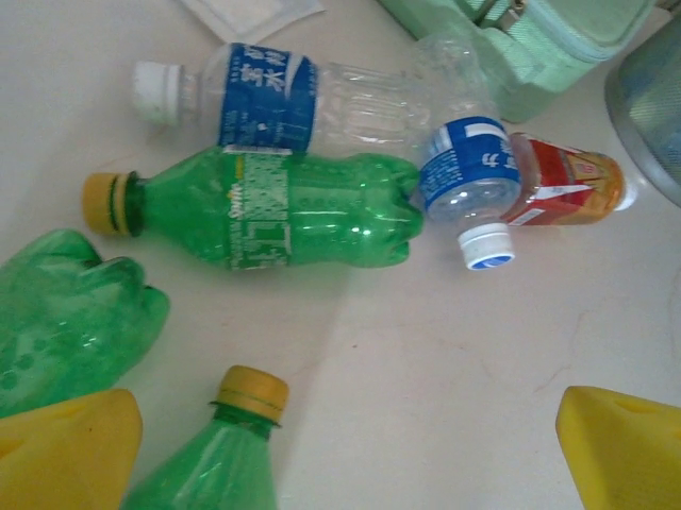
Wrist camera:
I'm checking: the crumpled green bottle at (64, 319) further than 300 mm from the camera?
No
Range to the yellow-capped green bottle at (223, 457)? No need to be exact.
Roughly 157 mm
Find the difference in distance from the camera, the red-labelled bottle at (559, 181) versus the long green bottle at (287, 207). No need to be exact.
Roughly 89 mm
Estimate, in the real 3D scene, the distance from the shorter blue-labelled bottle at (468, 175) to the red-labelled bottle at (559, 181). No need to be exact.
Roughly 76 mm
